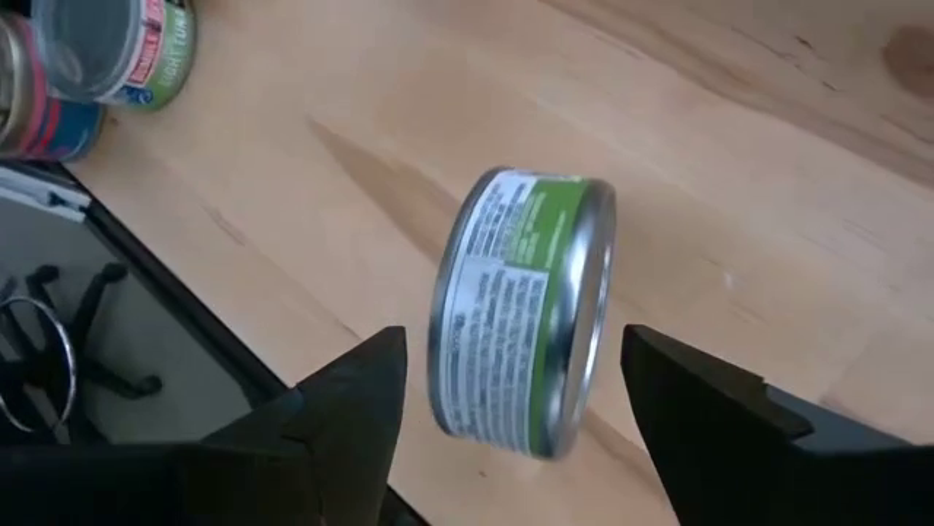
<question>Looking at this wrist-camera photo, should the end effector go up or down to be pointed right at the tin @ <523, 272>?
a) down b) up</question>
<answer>b</answer>
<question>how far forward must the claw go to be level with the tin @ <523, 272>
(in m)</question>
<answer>0.007 metres</answer>
